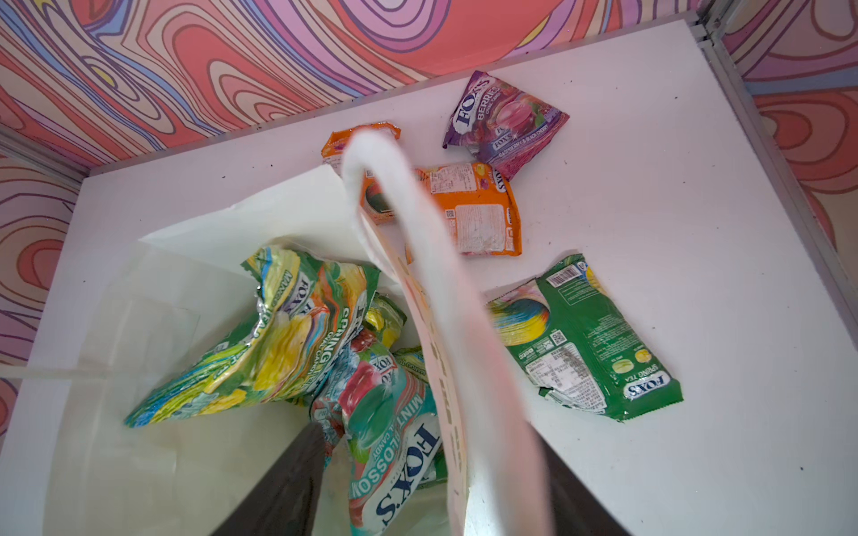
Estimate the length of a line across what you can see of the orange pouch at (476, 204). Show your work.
Physical span ≈ 13.2 cm
Edges: (454, 164), (504, 254)
Span in pixels = √((504 − 454)² + (254 − 164)²) = 103 px
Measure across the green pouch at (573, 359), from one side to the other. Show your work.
Physical span ≈ 11.2 cm
Edges: (538, 386), (625, 321)
Span in pixels = √((625 − 538)² + (386 − 321)²) = 109 px
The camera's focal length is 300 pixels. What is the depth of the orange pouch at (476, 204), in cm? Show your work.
Distance = focal length × physical span ÷ span in pixels = 300 × 13.2 ÷ 103 = 38.4 cm
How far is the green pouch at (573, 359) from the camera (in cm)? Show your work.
Distance = focal length × physical span ÷ span in pixels = 300 × 11.2 ÷ 109 = 30.8 cm
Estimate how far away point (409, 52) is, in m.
0.48
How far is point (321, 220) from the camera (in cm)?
17.4
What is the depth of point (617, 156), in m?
0.39
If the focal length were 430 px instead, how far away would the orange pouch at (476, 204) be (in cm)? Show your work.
Distance = focal length × physical span ÷ span in pixels = 430 × 13.2 ÷ 103 = 55.1 cm
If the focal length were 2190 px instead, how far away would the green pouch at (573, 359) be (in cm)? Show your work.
Distance = focal length × physical span ÷ span in pixels = 2190 × 11.2 ÷ 109 = 225.0 cm
